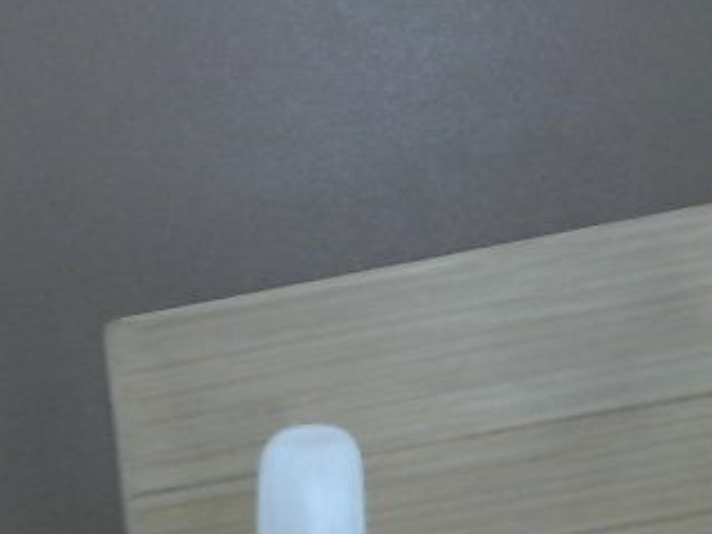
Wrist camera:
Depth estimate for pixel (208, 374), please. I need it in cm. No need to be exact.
22 cm
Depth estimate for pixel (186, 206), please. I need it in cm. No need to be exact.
26 cm
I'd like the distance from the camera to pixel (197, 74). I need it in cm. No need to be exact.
27 cm
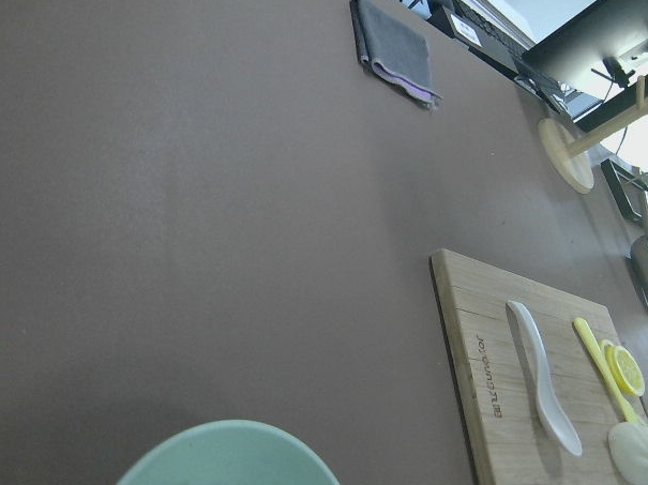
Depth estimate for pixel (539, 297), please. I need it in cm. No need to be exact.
55 cm
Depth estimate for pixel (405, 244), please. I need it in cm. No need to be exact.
46 cm
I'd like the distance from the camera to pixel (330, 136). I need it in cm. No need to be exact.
46 cm
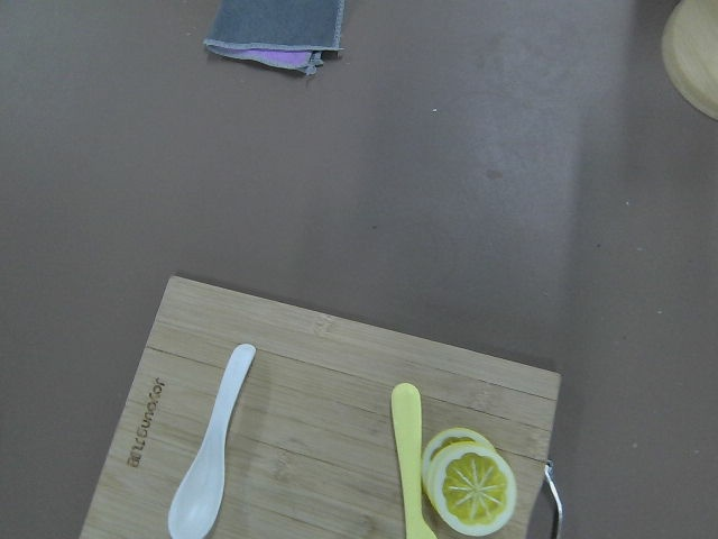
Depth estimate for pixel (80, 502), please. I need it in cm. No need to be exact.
43 cm
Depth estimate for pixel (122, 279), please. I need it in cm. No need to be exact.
47 cm
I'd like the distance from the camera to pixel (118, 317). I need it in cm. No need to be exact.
46 cm
